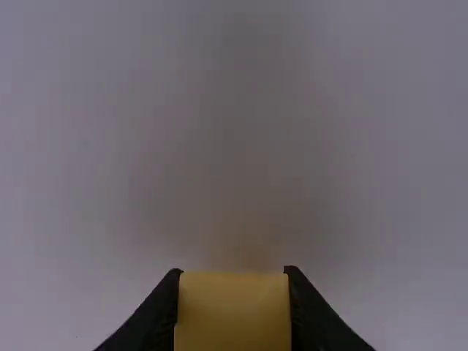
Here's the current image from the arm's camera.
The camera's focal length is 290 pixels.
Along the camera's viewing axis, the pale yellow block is 0.08 m out.
